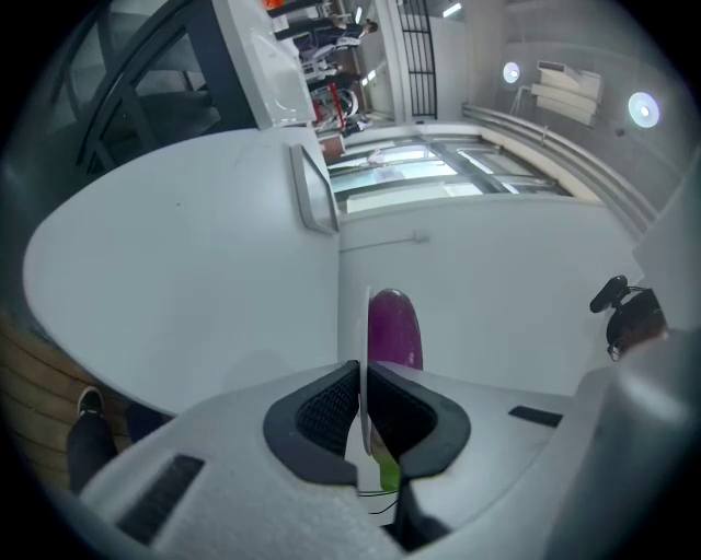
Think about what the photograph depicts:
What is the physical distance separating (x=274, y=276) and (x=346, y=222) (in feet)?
3.188

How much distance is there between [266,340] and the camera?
0.775 feet

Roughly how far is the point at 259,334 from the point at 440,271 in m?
0.891

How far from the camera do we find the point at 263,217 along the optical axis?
0.284 m

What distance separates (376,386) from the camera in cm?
8.6

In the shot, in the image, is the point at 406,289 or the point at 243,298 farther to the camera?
the point at 406,289

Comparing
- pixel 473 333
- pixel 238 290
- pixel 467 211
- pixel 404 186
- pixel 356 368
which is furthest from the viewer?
pixel 404 186

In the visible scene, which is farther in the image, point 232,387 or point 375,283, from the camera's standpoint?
point 375,283

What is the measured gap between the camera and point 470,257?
0.858 meters

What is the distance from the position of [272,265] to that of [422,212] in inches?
44.91

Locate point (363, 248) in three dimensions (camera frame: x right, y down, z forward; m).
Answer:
(0.057, -0.185, 1.016)

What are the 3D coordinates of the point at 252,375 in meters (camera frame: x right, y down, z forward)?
(-0.139, 0.134, 0.187)

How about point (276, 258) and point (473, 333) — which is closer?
point (276, 258)

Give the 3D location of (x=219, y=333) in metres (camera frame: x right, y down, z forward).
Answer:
(-0.156, 0.064, 0.157)

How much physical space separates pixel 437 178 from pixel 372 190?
95.8 centimetres

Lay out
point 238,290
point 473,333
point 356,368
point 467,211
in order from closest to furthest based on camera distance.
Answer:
point 356,368 < point 238,290 < point 473,333 < point 467,211

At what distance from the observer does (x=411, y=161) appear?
2.368 metres

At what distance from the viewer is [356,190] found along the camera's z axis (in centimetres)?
197.5

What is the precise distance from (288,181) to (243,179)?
0.203 m

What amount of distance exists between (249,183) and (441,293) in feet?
2.861

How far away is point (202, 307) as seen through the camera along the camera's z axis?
5.57 inches

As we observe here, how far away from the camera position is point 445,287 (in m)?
0.801

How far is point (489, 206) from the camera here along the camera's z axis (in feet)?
3.503
